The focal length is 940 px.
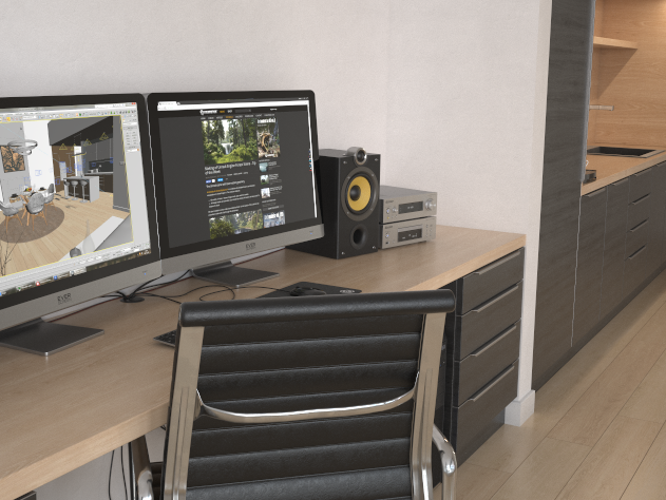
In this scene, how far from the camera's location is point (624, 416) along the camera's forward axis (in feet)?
12.3

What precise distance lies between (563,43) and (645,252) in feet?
7.58

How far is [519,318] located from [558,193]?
604 mm

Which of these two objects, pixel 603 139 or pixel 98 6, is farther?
pixel 603 139

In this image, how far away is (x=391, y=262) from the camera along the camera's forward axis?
296 cm

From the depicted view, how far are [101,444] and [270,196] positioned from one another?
4.13 feet

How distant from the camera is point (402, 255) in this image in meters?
3.06

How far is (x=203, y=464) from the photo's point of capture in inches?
65.0

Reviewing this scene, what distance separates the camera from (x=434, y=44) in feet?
11.7

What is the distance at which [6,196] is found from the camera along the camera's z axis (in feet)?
6.21

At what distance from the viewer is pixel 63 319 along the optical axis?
225 centimetres

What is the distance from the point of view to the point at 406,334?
1.63 meters

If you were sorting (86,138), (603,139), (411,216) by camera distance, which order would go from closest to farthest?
1. (86,138)
2. (411,216)
3. (603,139)

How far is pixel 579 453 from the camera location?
3.39 meters

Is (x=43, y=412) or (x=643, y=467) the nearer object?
(x=43, y=412)

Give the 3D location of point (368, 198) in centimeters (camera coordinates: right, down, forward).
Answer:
(12, -17, 304)

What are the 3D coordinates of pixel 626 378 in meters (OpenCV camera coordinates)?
(1.32, 0.57, 4.21)

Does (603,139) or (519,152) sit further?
(603,139)

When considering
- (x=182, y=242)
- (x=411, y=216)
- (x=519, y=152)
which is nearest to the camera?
(x=182, y=242)

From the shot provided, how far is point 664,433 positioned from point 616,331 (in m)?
1.40

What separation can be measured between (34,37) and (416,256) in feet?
4.69

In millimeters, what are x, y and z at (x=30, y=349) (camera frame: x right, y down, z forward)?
(-637, 209, 1988)

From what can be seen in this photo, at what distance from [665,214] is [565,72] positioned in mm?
2677
